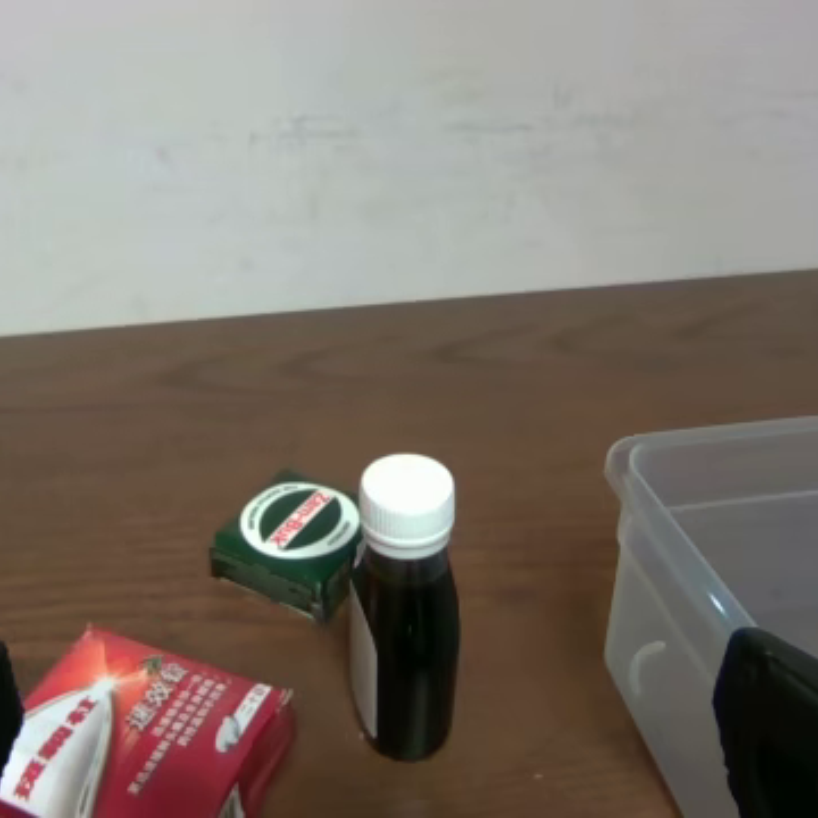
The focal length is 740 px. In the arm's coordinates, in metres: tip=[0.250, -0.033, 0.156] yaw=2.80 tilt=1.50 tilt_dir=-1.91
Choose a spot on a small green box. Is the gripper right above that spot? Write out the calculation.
Small green box: at (289, 541)
Going straight down, the gripper lands: below the image
Error right in the image ≈ -0.027 m
Error up in the image ≈ 0.195 m
Image right, in the arm's axes = (cos(yaw), sin(yaw)) = (cos(2.80), sin(2.80)) = (-0.942, 0.335)
Image up, in the arm's axes = (-sin(yaw), cos(yaw)) = (-0.335, -0.942)
Move = error right · image right + error up · image up = -0.027 · (-0.942, 0.335) + 0.195 · (-0.335, -0.942) = (-0.040, -0.193) m
Target = tip + move = (0.250, -0.033) + (-0.040, -0.193) = (0.210, -0.226) m
Length of the move = √((-0.040)² + (-0.193)²) = 0.197 m
Lined up (within 0.02 m)? 0.197 ≥ 0.02, so no
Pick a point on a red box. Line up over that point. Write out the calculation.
Red box: at (144, 732)
Going straight down, the gripper lands: below the image
Error right in the image ≈ -0.067 m
Error up in the image ≈ 0.090 m
Image right, in the arm's axes = (cos(yaw), sin(yaw)) = (cos(2.80), sin(2.80)) = (-0.942, 0.335)
Image up, in the arm's axes = (-sin(yaw), cos(yaw)) = (-0.335, -0.942)
Move = error right · image right + error up · image up = -0.067 · (-0.942, 0.335) + 0.090 · (-0.335, -0.942) = (0.033, -0.107) m
Target = tip + move = (0.250, -0.033) + (0.033, -0.107) = (0.283, -0.140) m
Length of the move = √(0.033² + (-0.107)²) = 0.112 m
Already lined up (within 0.02 m)? 0.112 ≥ 0.02, so no
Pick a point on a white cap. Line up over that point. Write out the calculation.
White cap: at (407, 503)
Going straight down, the gripper lands: below the image
Error right in the image ≈ 0.018 m
Error up in the image ≈ 0.114 m
Image right, in the arm's axes = (cos(yaw), sin(yaw)) = (cos(2.80), sin(2.80)) = (-0.942, 0.335)
Image up, in the arm's axes = (-sin(yaw), cos(yaw)) = (-0.335, -0.942)
Move = error right · image right + error up · image up = 0.018 · (-0.942, 0.335) + 0.114 · (-0.335, -0.942) = (-0.055, -0.101) m
Target = tip + move = (0.250, -0.033) + (-0.055, -0.101) = (0.195, -0.134) m
Length of the move = √((-0.055)² + (-0.101)²) = 0.115 m
Already lined up (within 0.02 m)? 0.115 ≥ 0.02, so no
